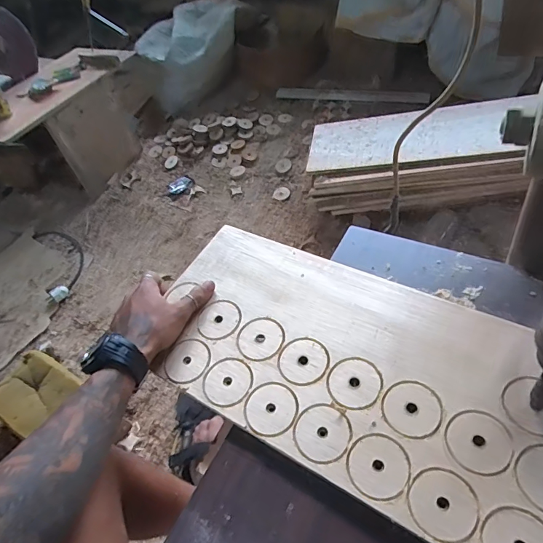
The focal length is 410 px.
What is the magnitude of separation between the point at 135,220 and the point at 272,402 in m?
1.091

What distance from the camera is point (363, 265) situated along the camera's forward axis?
53.4 centimetres

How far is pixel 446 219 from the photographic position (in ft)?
3.559

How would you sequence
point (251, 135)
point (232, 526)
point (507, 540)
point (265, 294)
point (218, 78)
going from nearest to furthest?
1. point (507, 540)
2. point (232, 526)
3. point (265, 294)
4. point (251, 135)
5. point (218, 78)

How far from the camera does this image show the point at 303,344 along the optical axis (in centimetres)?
46.4

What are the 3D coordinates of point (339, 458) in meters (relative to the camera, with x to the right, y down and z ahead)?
(0.063, 0.172, 0.383)

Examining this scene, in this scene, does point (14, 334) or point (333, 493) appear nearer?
point (333, 493)

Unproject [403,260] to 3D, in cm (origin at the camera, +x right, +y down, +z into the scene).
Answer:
(16.9, -1.3, 53.1)

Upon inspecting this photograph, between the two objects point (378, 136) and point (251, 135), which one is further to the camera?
point (251, 135)

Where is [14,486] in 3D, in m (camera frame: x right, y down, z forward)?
(-0.194, 0.162, 0.313)

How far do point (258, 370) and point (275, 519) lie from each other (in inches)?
5.57

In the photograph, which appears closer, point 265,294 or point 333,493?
point 333,493

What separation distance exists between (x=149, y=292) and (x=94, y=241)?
0.964m

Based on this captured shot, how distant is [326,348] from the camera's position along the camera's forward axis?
45.5cm

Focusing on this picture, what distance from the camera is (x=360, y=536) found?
1.146 feet

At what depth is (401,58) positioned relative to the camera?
1.558 meters

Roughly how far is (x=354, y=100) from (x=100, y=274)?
1.093 m

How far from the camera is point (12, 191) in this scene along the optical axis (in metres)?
1.611

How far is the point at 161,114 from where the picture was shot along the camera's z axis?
66.40 inches

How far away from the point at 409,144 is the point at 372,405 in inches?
32.89

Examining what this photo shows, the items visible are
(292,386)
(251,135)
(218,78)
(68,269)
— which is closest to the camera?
(292,386)

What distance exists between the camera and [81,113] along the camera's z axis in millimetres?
1353

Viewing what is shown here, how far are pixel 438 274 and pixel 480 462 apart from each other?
22.1cm
